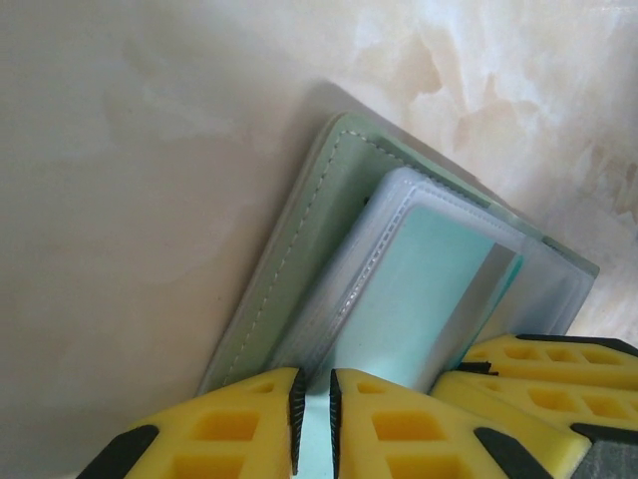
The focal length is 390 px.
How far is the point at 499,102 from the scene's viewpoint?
0.10 meters

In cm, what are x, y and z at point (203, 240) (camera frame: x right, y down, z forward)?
(-2.0, 0.0, 7.3)

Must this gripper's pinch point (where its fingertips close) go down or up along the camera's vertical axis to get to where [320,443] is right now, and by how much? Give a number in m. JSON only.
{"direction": "down", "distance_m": 0.019}

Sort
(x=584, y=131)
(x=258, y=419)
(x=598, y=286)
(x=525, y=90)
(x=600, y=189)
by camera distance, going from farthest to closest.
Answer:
(x=598, y=286)
(x=600, y=189)
(x=584, y=131)
(x=525, y=90)
(x=258, y=419)

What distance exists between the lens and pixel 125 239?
0.07 meters

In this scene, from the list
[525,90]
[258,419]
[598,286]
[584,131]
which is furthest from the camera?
[598,286]

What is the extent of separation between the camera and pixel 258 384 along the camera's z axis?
0.08 m

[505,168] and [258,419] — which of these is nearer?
[258,419]

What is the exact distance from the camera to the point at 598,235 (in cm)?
16.9

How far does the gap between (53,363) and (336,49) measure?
75mm

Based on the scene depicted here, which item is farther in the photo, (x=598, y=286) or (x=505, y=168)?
(x=598, y=286)

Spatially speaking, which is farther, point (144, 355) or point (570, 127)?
point (570, 127)

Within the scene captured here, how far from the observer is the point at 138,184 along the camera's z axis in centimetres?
6.3

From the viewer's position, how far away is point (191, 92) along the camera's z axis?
6.2cm

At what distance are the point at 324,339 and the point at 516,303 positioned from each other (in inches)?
3.54

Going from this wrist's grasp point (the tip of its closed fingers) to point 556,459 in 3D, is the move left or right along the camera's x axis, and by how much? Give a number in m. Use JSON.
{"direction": "right", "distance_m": 0.055}

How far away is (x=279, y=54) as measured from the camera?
0.220ft

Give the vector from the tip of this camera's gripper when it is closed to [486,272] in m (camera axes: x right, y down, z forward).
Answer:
(0.049, -0.026, 0.018)

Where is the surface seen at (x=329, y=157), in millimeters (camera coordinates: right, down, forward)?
(3, -17, 78)

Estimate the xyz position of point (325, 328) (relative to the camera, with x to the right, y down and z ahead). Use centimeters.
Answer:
(0.3, 2.0, 8.9)

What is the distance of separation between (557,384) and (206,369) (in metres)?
0.10

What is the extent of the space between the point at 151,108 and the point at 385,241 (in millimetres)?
54

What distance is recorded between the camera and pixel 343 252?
0.282ft

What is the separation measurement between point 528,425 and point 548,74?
9.3cm

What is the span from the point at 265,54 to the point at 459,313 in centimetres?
8.5

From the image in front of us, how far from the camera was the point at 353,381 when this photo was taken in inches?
3.20

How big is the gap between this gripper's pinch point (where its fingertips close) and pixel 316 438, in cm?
1.9
